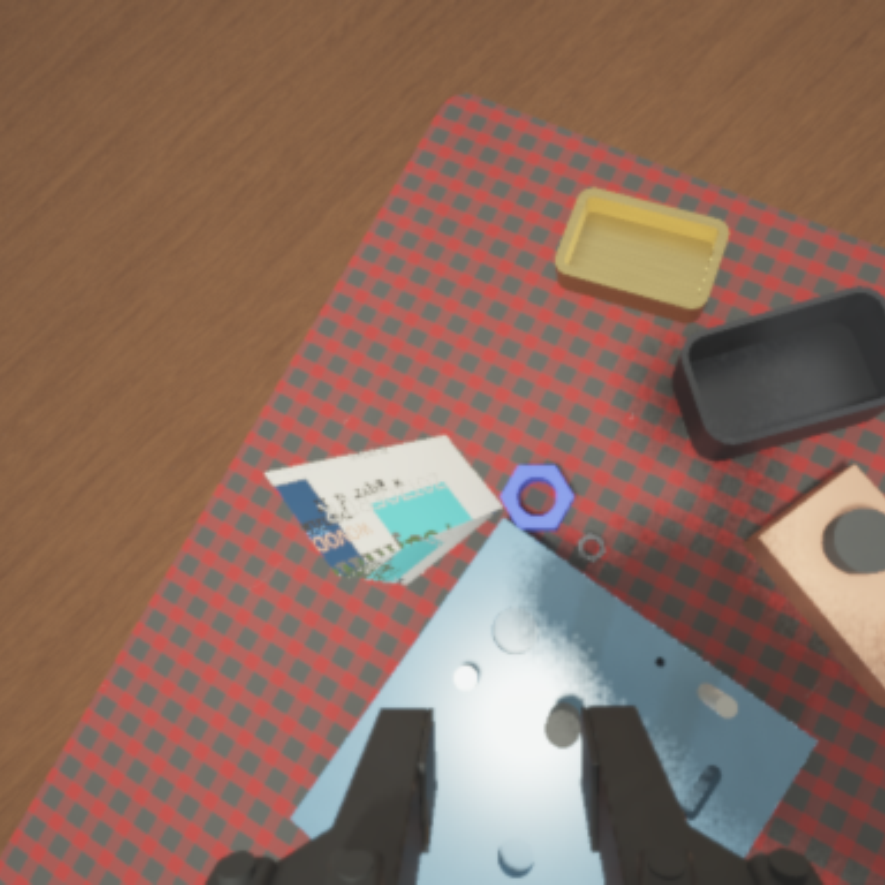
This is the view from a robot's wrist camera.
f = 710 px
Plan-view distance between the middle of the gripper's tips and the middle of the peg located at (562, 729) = 2.6 centimeters
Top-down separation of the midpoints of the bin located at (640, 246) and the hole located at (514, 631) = 21.0 centimeters
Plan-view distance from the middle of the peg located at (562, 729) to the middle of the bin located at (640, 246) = 24.3 centimeters
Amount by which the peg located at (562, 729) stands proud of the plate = 2.7 centimeters
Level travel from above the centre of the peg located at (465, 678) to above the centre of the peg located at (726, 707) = 11.0 centimeters
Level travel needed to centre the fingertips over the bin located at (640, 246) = 21.8 centimeters
